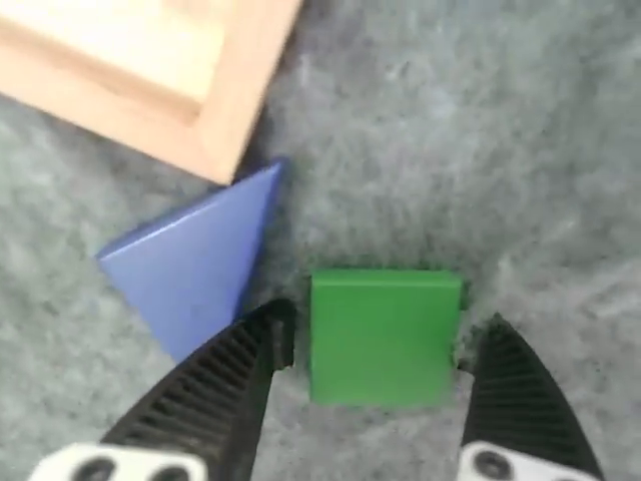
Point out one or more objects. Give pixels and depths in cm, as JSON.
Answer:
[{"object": "green square", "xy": [386, 336], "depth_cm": 11.1}, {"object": "blue triangle", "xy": [195, 265], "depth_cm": 10.3}]

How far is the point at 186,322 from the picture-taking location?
0.109 meters

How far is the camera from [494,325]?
115 mm

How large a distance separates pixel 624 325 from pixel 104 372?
14.0 centimetres

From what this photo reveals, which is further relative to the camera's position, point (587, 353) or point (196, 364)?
point (587, 353)

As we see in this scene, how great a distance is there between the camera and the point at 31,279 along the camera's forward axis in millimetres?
114

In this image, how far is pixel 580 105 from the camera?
0.098 metres

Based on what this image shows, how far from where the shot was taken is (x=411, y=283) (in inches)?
4.17

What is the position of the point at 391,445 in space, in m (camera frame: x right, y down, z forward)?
(0.023, 0.063, 0.136)

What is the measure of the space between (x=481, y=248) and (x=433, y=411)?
0.169ft

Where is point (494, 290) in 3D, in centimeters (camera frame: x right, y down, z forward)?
(4.5, 1.4, 11.6)

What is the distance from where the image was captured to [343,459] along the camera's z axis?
138 millimetres

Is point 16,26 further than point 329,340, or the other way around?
point 329,340

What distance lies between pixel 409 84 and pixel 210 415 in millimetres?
77

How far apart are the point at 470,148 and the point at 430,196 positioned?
0.014 m

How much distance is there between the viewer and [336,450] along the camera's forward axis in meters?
0.137

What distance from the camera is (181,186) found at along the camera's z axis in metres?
0.105
